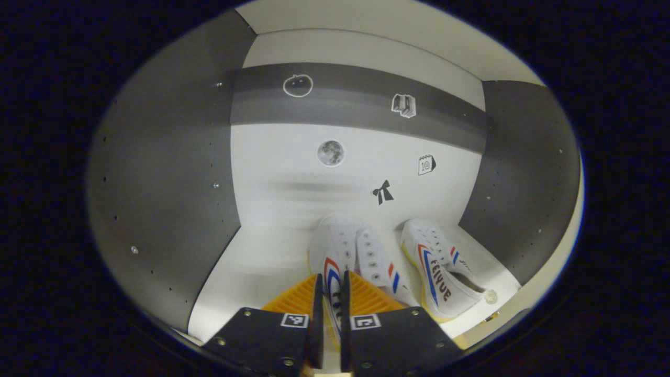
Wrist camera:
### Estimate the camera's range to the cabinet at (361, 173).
28.0 centimetres

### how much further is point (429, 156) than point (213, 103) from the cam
12.4 centimetres

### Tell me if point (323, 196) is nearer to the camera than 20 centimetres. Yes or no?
no

